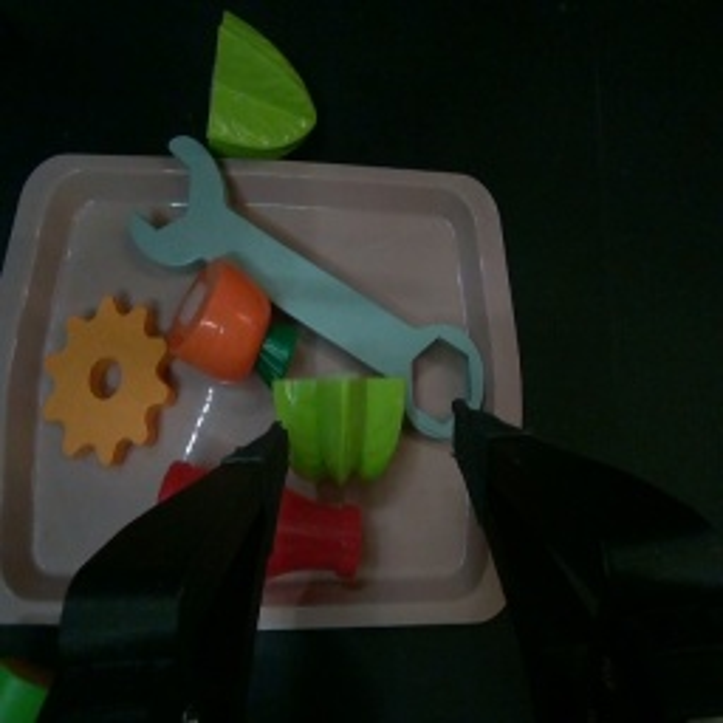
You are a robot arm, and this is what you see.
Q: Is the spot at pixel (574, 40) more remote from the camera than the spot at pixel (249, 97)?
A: yes
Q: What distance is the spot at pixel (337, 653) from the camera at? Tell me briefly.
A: About 17.9 centimeters.
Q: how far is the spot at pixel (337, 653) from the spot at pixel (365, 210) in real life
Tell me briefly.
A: They're about 14.8 centimeters apart.
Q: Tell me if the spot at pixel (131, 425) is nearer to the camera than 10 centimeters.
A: no
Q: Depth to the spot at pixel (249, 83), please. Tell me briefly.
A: 18.8 centimeters, roughly.
